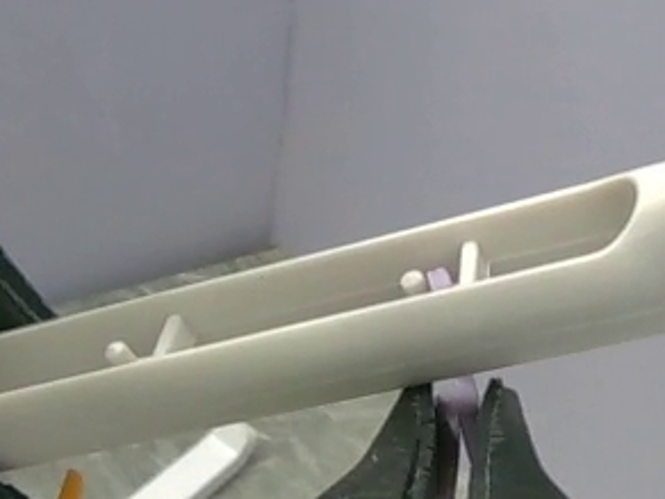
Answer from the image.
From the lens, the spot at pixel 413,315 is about 0.13m away.
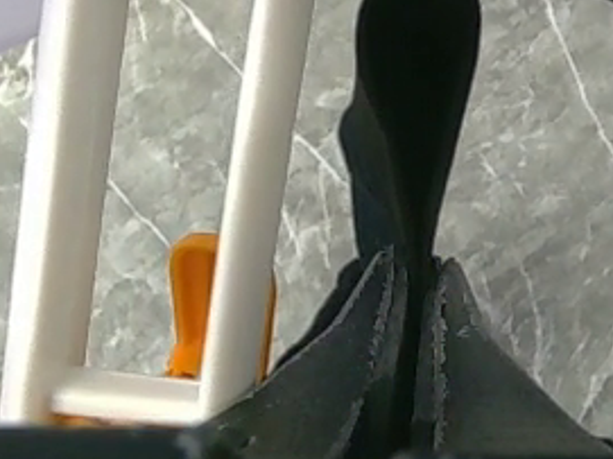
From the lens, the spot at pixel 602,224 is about 0.51m away.
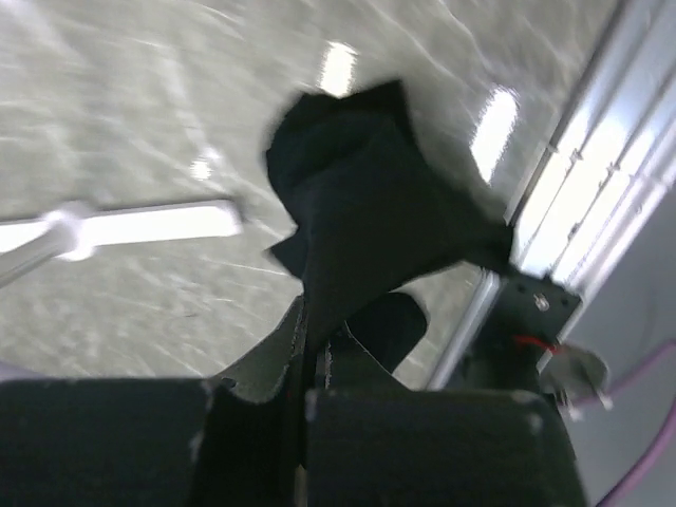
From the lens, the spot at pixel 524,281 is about 0.36m away.
